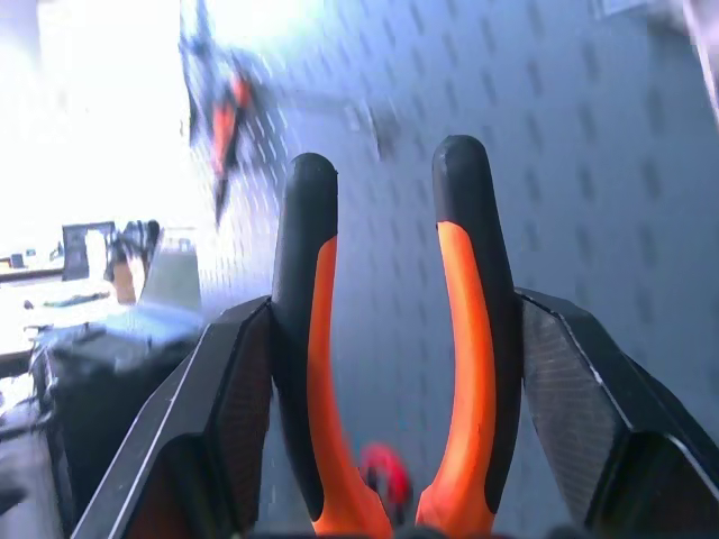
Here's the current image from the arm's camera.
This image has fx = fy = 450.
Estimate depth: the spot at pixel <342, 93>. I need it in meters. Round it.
The camera is 0.28m from the spot at pixel <342, 93>.

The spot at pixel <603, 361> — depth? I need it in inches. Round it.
3in.

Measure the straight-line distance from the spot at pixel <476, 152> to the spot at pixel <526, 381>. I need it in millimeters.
Roughly 51mm.

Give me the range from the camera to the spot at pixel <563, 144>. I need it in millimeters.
Around 179mm.

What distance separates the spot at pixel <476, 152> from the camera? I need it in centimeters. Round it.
10cm, roughly.

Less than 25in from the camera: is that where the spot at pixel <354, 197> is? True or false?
True

